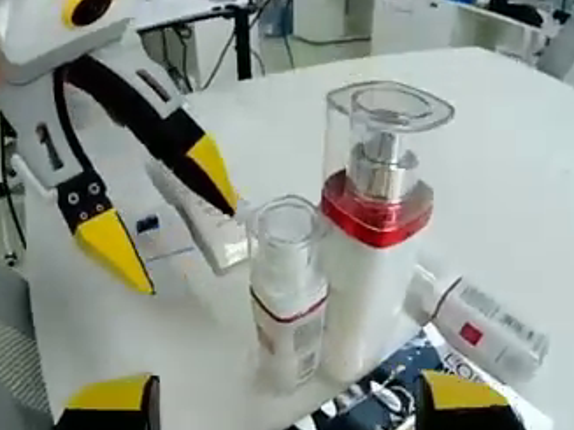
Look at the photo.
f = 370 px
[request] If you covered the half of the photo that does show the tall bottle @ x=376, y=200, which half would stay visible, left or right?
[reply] left
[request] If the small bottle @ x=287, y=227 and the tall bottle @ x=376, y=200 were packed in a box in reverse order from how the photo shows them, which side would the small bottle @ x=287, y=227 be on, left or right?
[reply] right
